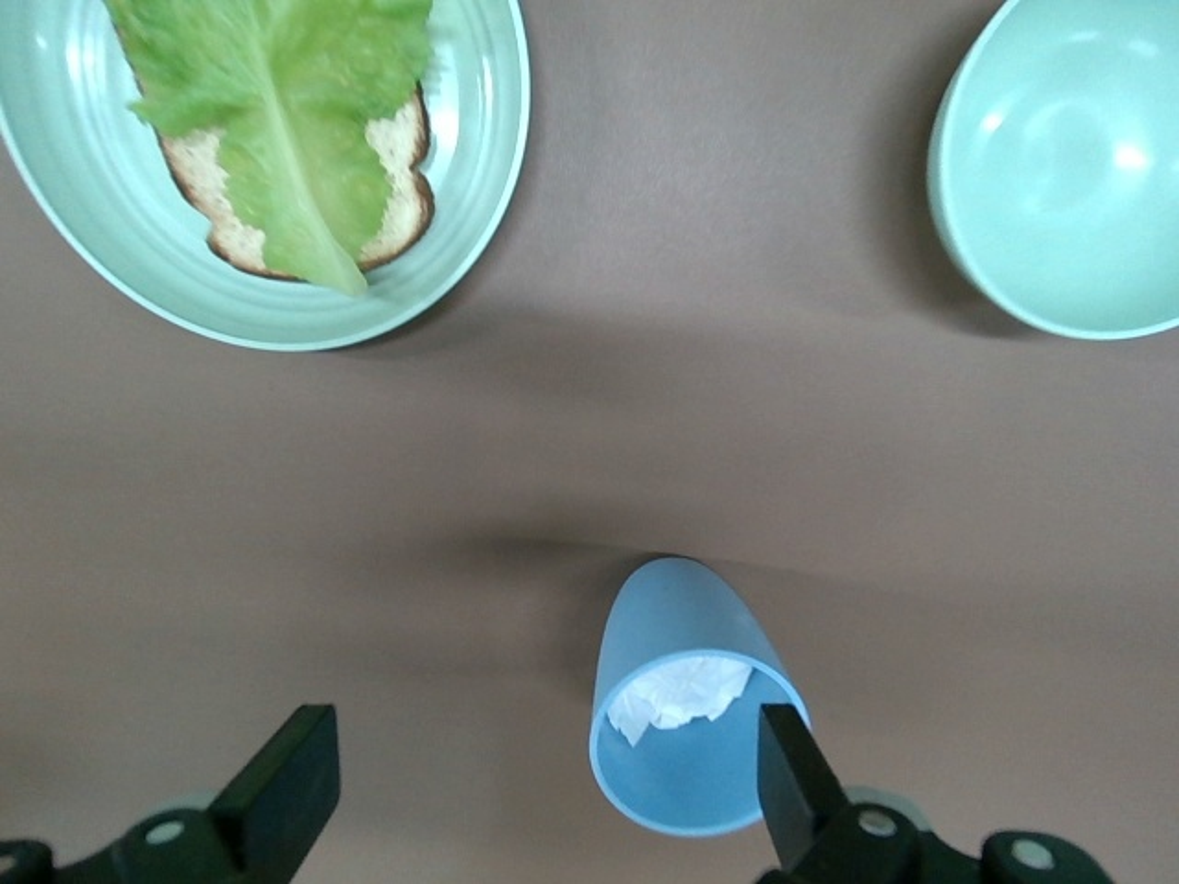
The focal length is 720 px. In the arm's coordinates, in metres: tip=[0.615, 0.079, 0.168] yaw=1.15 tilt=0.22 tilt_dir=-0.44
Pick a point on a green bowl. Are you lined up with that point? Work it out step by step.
Green bowl: pixel (1054, 151)
Where the gripper would land: (573, 469)
Error right in the picture ≈ 0.200 m
Error up in the picture ≈ 0.133 m
Picture right, in the arm's axes = (cos(yaw), sin(yaw)) = (cos(1.15), sin(1.15)) = (0.408, 0.913)
Picture up, in the arm's axes = (-sin(yaw), cos(yaw)) = (-0.913, 0.408)
Move = error right · picture right + error up · picture up = 0.200 · (0.408, 0.913) + 0.133 · (-0.913, 0.408) = (-0.040, 0.237) m
Goal = tip + move = (0.615, 0.079) + (-0.040, 0.237) = (0.575, 0.316) m
Distance to move = √((-0.040)² + 0.237²) = 0.240 m
Lined up (within 0.02 m)? 0.240 ≥ 0.02, so no
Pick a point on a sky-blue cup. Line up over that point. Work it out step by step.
Sky-blue cup: pixel (686, 783)
Where the gripper would land: (573, 469)
Error right in the picture ≈ 0.045 m
Error up in the picture ≈ -0.109 m
Picture right, in the arm's axes = (cos(yaw), sin(yaw)) = (cos(1.15), sin(1.15)) = (0.408, 0.913)
Picture up, in the arm's axes = (-sin(yaw), cos(yaw)) = (-0.913, 0.408)
Move = error right · picture right + error up · picture up = 0.045 · (0.408, 0.913) + (-0.109) · (-0.913, 0.408) = (0.118, -0.003) m
Goal = tip + move = (0.615, 0.079) + (0.118, -0.003) = (0.733, 0.076) m
Distance to move = √(0.118² + (-0.003)²) = 0.118 m
Lined up already (within 0.02 m)? 0.118 ≥ 0.02, so no
